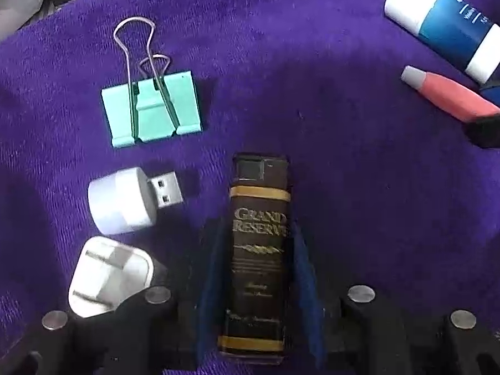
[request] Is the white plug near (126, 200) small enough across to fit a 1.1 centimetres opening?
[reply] Nope
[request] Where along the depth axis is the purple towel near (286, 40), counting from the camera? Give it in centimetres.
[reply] 18.0 centimetres
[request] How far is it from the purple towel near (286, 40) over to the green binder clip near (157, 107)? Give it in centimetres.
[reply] 8.1 centimetres
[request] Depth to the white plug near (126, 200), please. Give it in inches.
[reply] 4.4 inches
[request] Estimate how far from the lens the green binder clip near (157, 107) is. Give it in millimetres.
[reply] 142 millimetres
